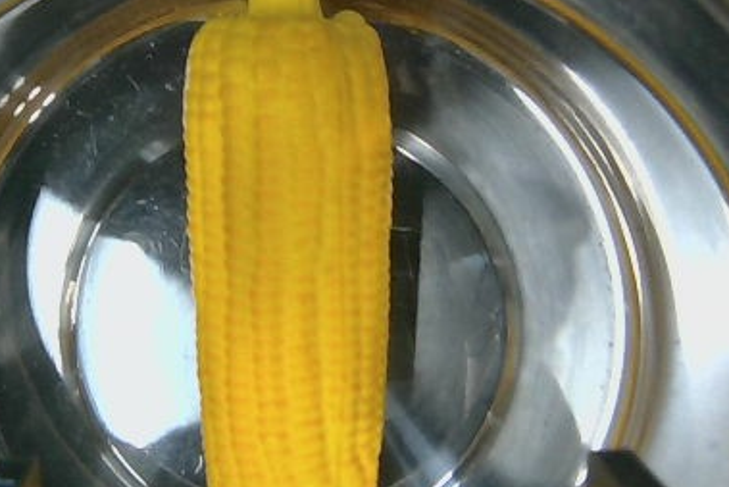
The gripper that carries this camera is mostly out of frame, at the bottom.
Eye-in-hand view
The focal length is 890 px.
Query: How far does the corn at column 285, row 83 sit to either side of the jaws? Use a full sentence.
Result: The sideways correction needed to align the end effector with the corn is 0.1 inches left.
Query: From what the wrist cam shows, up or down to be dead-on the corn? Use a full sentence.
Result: For the jaws to point directly at the corn, the camera frame direction is up.
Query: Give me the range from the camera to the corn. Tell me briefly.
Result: The corn lies at roughly 7.9 inches from the camera.
